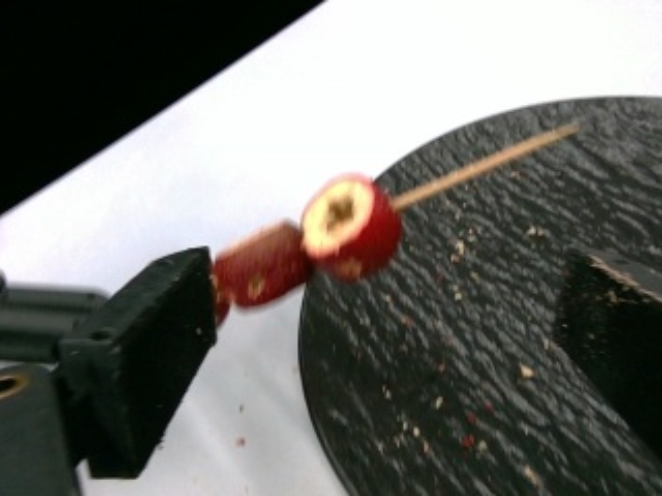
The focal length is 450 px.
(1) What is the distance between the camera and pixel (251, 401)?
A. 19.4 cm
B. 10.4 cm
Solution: A
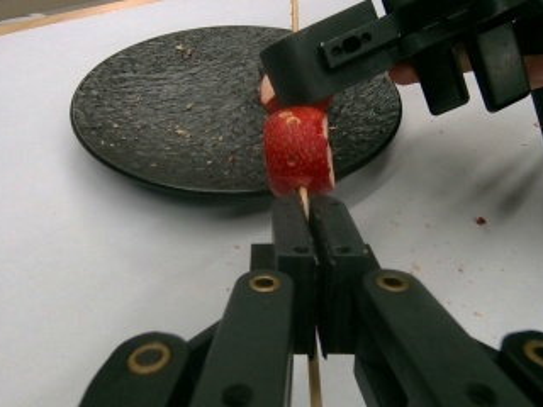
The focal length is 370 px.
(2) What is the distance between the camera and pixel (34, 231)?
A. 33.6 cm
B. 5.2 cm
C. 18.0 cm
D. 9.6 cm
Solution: C
